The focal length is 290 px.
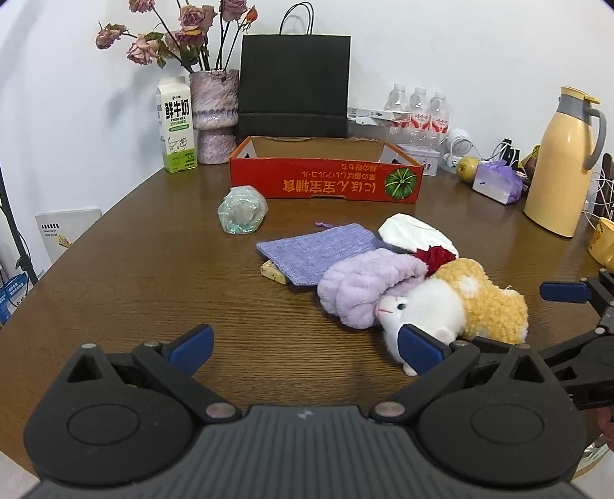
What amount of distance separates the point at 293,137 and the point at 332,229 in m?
0.371

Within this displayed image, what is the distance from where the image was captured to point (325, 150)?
65.6 cm

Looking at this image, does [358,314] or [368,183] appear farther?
[368,183]

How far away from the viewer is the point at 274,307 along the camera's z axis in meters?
0.258

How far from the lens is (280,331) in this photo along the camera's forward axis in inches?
9.16

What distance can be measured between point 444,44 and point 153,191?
85.1 centimetres

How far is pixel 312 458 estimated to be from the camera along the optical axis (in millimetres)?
44

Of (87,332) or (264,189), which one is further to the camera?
(264,189)

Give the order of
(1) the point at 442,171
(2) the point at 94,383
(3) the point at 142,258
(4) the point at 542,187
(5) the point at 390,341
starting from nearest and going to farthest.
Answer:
(2) the point at 94,383 → (5) the point at 390,341 → (3) the point at 142,258 → (4) the point at 542,187 → (1) the point at 442,171

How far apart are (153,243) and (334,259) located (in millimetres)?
239

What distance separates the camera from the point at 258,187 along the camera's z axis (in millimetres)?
466

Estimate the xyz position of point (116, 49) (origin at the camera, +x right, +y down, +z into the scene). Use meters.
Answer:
(-0.576, -0.612, 0.569)

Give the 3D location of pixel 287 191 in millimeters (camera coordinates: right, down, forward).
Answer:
(-33, -96, 472)

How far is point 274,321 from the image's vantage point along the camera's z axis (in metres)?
0.243

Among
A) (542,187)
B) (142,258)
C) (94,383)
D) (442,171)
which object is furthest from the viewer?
(442,171)

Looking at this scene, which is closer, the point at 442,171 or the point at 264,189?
the point at 264,189

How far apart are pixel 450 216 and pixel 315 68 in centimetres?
43.6

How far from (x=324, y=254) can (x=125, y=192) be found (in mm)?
824

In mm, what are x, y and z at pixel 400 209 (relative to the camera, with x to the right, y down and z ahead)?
(156, -67, 464)

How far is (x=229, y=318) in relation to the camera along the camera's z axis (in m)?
0.243

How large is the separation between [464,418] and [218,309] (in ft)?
0.772

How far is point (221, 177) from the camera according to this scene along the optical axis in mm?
584

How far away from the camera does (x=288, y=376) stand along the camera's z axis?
0.195m
